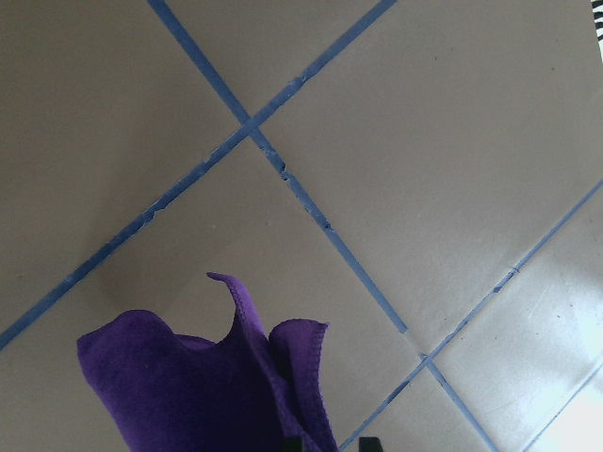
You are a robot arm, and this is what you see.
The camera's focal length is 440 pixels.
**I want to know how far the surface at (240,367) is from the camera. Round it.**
25 cm

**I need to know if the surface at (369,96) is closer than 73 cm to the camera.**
yes

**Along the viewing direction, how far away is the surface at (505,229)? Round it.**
56 cm

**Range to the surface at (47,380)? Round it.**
36 cm

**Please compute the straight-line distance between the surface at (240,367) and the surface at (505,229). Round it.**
44 cm

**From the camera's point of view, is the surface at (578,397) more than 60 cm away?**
yes

